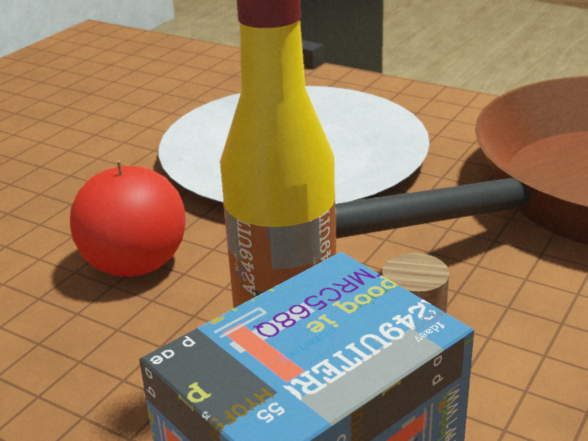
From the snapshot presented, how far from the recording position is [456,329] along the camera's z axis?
0.295 metres

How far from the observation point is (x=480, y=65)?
2.686 meters

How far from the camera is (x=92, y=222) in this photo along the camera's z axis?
1.859 ft

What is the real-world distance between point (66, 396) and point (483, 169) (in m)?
0.388

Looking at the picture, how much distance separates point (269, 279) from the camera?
45.8cm

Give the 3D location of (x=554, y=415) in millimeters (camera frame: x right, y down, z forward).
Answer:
(144, 108, 479)

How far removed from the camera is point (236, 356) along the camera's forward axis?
288 mm

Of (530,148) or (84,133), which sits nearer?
(530,148)

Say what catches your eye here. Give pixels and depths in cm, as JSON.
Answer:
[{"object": "bottle", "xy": [275, 159], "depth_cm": 42.5}]

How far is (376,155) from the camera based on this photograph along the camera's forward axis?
0.735 metres

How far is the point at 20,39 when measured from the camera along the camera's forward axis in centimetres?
257.9

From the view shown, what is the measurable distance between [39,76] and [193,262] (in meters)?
0.415

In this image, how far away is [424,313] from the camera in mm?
303

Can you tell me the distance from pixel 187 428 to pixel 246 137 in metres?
0.183

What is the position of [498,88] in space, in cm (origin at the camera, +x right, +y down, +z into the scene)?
(59.6, -38.4, 253.2)

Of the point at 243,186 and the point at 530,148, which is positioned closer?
the point at 243,186

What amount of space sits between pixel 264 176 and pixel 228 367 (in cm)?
16.0

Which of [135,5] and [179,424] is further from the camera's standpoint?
[135,5]
